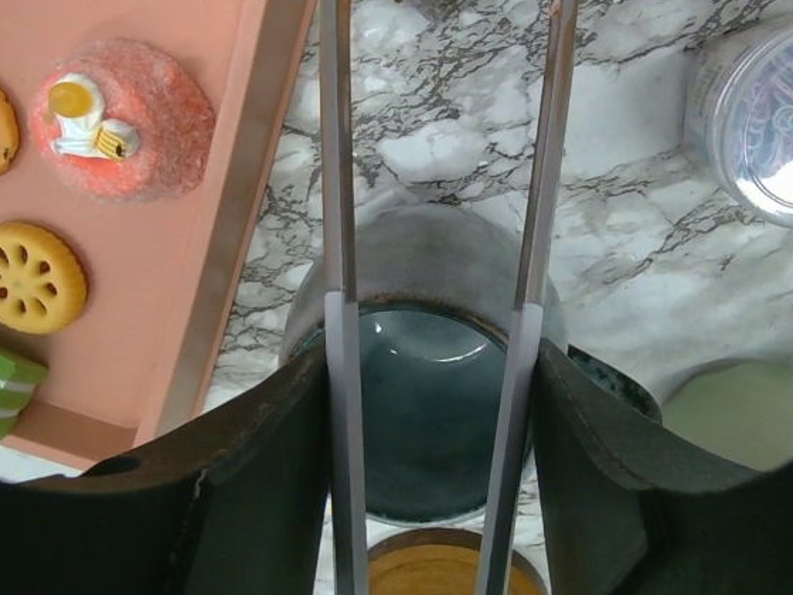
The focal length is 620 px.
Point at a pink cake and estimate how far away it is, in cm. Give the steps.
Pixel: (152, 102)
Opposite edges: (103, 199), (139, 43)
Size in the image = √((139 - 103)² + (199 - 43)²) = 160 px
Physical size ≈ 5.2 cm
Distance = focal length × physical size / size in the image = 620 × 5.2 / 160 = 20.1 cm
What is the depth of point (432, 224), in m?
0.200
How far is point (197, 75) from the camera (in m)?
0.209
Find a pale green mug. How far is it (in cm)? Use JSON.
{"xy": [756, 412], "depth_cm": 22.5}
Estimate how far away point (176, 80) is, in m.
0.200
